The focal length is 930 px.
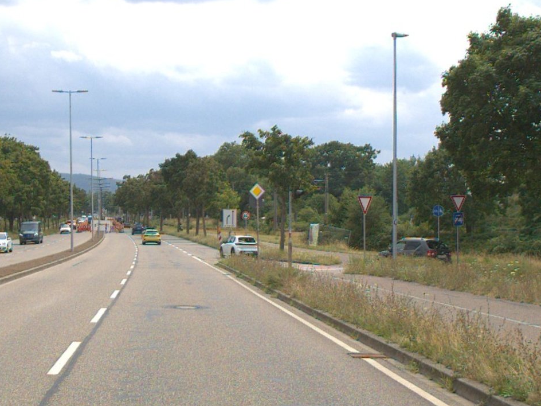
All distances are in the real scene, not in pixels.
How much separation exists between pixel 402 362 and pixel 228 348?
242cm

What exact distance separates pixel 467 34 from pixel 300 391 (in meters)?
36.9

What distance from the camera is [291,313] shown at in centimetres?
1845

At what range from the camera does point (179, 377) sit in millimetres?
9892

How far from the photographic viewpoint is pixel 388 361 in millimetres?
11448

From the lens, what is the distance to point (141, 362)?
1083 cm

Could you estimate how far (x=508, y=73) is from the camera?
41422 mm

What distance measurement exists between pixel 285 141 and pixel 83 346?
48.9m

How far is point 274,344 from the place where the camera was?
42.3 feet

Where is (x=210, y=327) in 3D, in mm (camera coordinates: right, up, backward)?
(-1003, -1964, -15227)

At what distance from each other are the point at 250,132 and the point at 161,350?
5023cm

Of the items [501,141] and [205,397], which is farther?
[501,141]

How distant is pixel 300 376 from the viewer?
33.2ft

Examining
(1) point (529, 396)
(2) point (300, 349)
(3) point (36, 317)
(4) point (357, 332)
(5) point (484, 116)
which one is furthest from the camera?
(5) point (484, 116)

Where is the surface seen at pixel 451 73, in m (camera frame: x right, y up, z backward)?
(7.62, 5.24, -40.27)

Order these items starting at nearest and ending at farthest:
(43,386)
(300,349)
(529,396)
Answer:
(529,396) → (43,386) → (300,349)

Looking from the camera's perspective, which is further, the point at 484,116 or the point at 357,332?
the point at 484,116

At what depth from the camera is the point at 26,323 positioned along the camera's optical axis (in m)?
15.1

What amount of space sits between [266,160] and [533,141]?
22489 mm

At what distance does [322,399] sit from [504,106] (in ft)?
129

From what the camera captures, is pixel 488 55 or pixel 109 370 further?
pixel 488 55

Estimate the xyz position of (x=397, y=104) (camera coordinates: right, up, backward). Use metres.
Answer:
(4.73, 3.52, -35.44)

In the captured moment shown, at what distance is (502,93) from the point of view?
3946 centimetres
